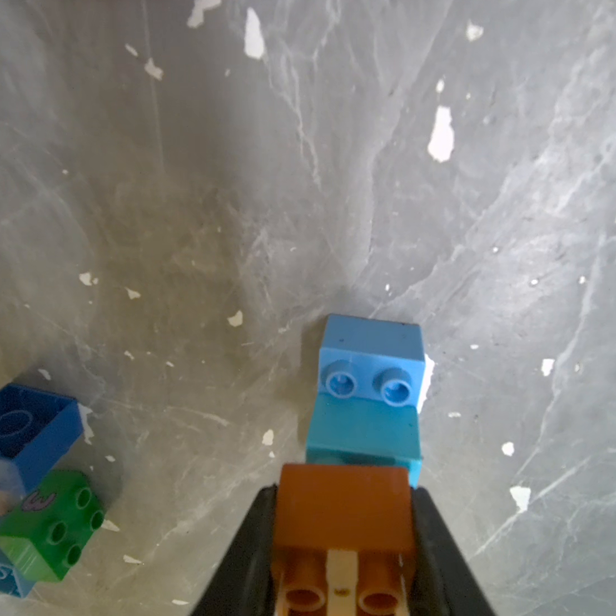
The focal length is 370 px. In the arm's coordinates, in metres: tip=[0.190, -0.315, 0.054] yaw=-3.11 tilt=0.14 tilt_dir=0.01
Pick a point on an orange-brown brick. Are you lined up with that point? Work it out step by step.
Orange-brown brick: at (342, 518)
Going straight down, the gripper lands at: (333, 510)
Gap right in the image ≈ 0.004 m
Gap up in the image ≈ 0.013 m (measured in the arm's xy plane; from this camera angle, the point appears below the landing spot)
Image right, in the arm's axes = (cos(yaw), sin(yaw)) = (cos(-3.11), sin(-3.11)) = (-1.000, -0.032)
Image up, in the arm's axes = (-sin(yaw), cos(yaw)) = (0.032, -1.000)
Move = gap right · image right + gap up · image up = 0.004 · (-1.000, -0.032) + 0.013 · (0.032, -1.000) = (-0.004, -0.013) m
Target = tip + move = (0.190, -0.315) + (-0.004, -0.013) = (0.186, -0.328) m
Length of the move = √((-0.004)² + (-0.013)²) = 0.014 m
Lined up (within 0.02 m)? 0.014 < 0.02, so yes
